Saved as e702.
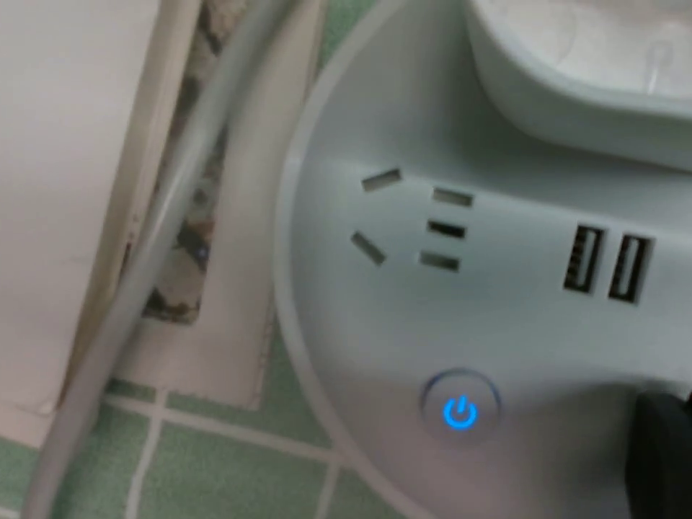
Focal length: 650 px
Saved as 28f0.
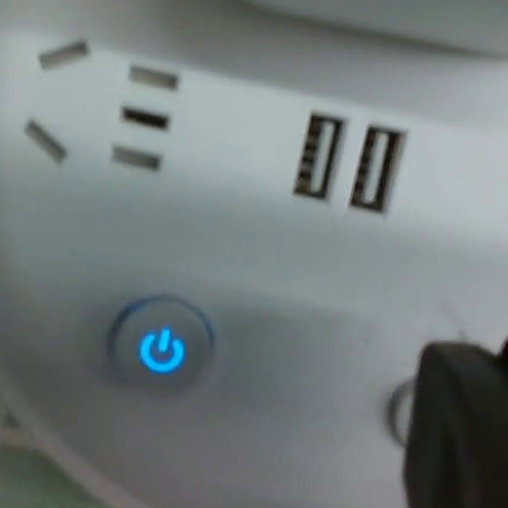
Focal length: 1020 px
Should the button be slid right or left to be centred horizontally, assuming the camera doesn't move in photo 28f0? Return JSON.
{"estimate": "right"}

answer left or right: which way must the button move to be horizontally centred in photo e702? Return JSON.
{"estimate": "left"}

